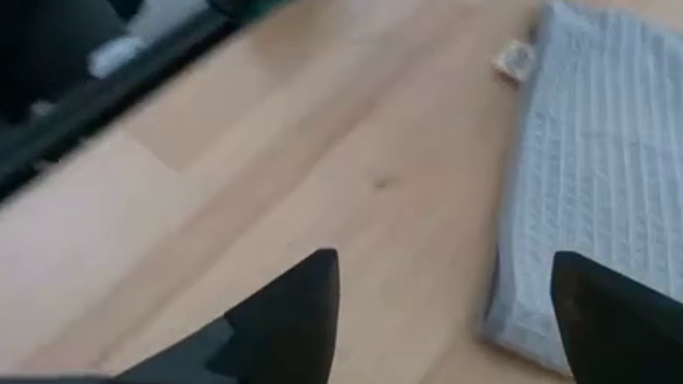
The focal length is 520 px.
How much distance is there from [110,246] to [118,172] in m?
0.038

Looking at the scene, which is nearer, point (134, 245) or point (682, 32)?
point (134, 245)

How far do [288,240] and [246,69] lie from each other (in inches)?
4.12

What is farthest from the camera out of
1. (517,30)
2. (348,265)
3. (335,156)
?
(517,30)

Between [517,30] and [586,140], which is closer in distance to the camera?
[586,140]

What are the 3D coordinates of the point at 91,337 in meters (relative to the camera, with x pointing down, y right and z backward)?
(0.056, -0.095, -0.207)

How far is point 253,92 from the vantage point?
10.58 inches

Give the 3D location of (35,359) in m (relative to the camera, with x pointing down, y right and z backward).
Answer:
(0.063, -0.114, -0.204)

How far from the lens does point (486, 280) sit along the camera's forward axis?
8.17 inches

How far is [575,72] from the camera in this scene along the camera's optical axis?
264 mm

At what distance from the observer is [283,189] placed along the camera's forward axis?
23.7cm

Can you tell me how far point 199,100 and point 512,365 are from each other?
0.630ft

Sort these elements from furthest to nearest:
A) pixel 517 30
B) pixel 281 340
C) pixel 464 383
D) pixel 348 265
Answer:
1. pixel 517 30
2. pixel 348 265
3. pixel 464 383
4. pixel 281 340

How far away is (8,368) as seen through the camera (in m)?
0.203

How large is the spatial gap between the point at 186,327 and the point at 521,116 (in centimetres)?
18.0

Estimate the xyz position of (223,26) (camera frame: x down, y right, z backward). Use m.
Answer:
(-0.091, -0.064, -0.292)

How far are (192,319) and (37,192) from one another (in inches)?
3.93

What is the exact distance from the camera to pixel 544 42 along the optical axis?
10.87 inches

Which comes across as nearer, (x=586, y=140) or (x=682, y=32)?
(x=586, y=140)

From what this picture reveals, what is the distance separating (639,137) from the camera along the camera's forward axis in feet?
0.785

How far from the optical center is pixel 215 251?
22.3 cm

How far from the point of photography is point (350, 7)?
300 mm
